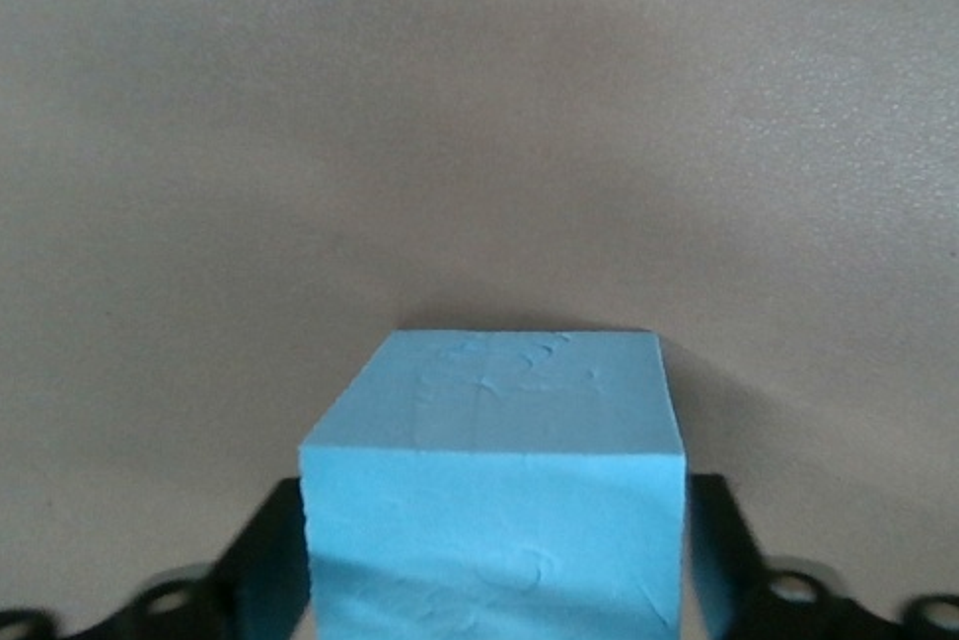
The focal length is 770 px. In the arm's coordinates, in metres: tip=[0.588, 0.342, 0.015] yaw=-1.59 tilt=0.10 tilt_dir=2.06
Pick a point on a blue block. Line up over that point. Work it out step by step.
Blue block: at (492, 536)
Where the gripper would land: (503, 500)
Offset right in the picture ≈ 0.006 m
Offset up in the picture ≈ 0.020 m, ignoring height (the point only appears below the landing spot because of the viewpoint)
Picture right, in the arm's axes = (cos(yaw), sin(yaw)) = (cos(-1.59), sin(-1.59)) = (-0.019, -1.000)
Picture up, in the arm's axes = (-sin(yaw), cos(yaw)) = (1.000, -0.019)
Move = offset right × picture right + offset up × picture up = 0.006 × (-0.019, -1.000) + 0.020 × (1.000, -0.019) = (0.020, -0.006) m
Target = tip + move = (0.588, 0.342) + (0.020, -0.006) = (0.608, 0.336) m
Length of the move = √(0.020² + (-0.006)²) = 0.021 m
Lined up already (within 0.02 m)? 0.021 ≥ 0.02, so no
